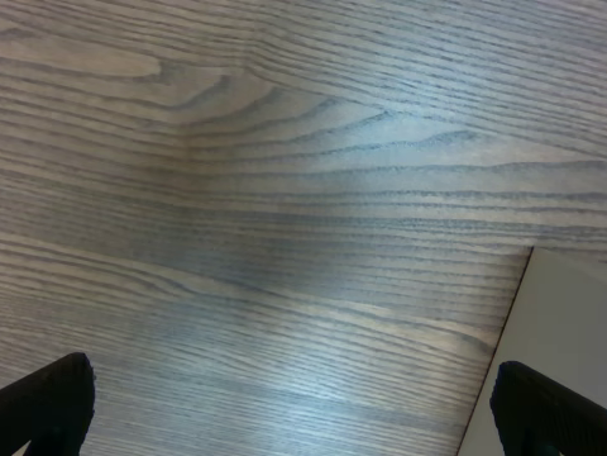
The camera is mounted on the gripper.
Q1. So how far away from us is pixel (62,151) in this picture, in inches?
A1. 9.5 inches.

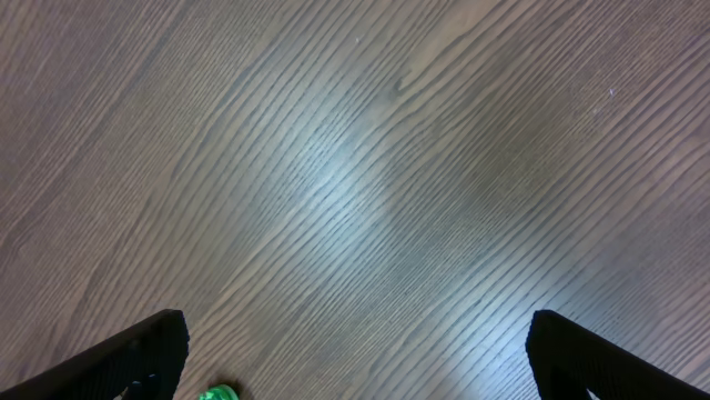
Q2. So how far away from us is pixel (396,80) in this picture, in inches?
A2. 12.9 inches.

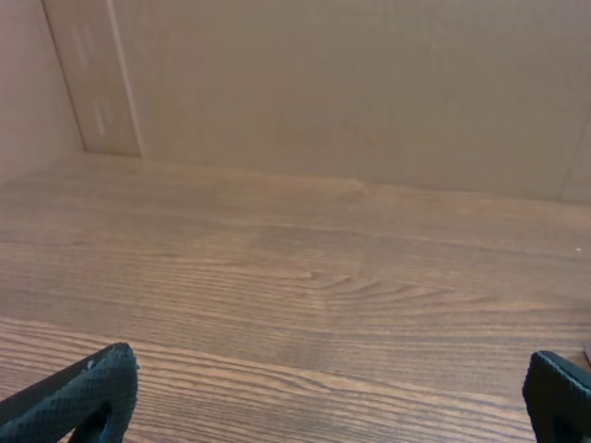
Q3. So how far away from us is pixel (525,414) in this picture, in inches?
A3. 10.3 inches.

